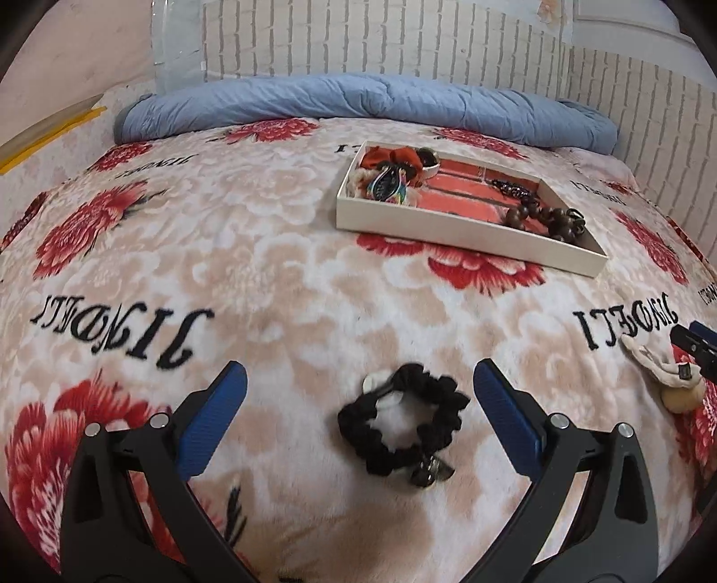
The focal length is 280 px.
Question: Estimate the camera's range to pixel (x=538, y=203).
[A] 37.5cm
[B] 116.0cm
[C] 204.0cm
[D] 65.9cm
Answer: A

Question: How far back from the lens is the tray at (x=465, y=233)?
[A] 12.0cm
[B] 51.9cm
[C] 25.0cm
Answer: C

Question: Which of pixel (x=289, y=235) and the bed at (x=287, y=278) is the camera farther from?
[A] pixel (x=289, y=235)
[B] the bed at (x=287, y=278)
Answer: A

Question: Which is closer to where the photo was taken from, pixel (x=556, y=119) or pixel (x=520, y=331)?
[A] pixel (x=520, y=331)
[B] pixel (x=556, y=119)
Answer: A

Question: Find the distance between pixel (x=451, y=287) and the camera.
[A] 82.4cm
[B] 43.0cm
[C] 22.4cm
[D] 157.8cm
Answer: C

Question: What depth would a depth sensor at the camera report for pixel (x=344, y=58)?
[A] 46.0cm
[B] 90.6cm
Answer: B

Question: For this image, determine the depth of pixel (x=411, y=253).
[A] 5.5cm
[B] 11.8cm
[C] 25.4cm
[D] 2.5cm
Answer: C

